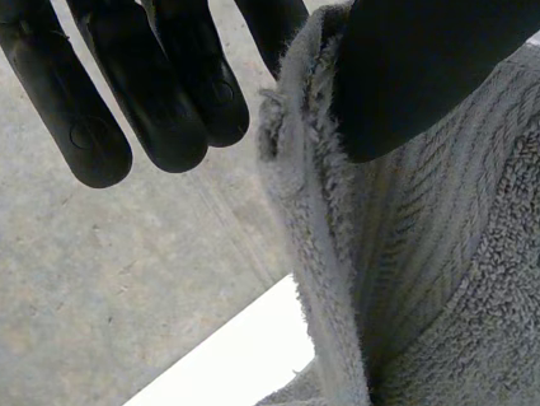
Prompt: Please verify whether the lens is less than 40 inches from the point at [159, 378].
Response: Yes

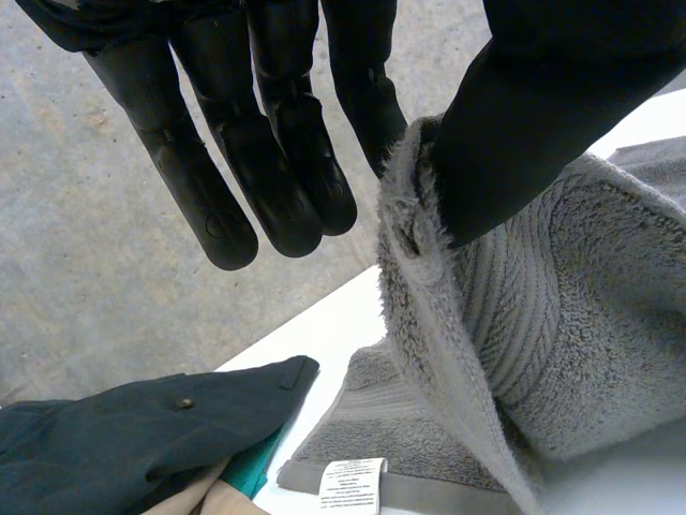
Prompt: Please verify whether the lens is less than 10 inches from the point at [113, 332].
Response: No

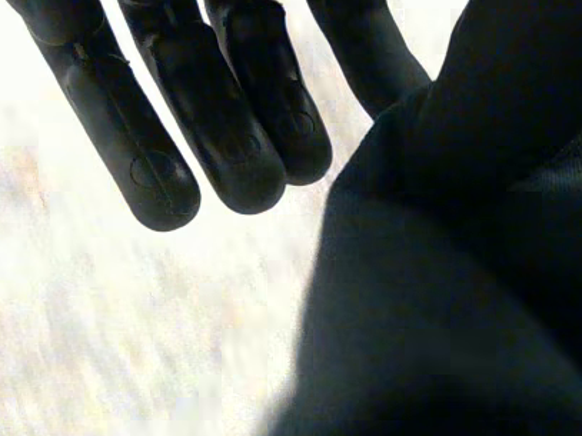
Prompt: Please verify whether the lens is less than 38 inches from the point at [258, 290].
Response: Yes

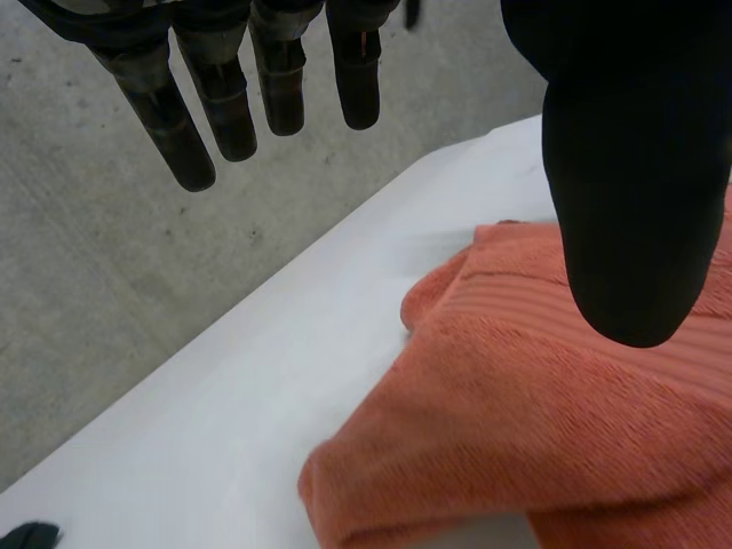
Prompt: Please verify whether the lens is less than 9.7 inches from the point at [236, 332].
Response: No

